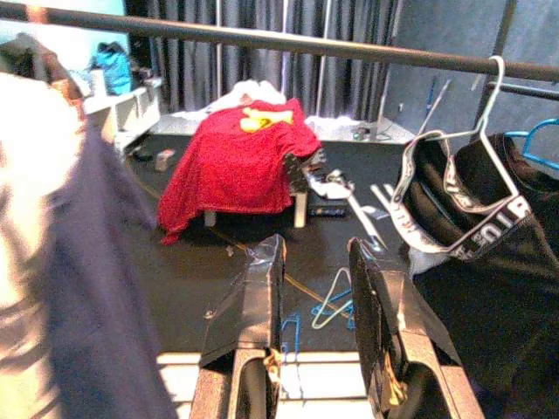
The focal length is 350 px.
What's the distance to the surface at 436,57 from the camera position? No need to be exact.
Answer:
43 centimeters
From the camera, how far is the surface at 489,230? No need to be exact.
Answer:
42 centimeters
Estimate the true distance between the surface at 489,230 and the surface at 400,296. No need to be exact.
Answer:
41 centimeters
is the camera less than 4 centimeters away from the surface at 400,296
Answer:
No
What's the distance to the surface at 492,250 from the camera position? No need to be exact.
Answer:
42 centimeters
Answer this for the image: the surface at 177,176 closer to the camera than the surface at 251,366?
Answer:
No
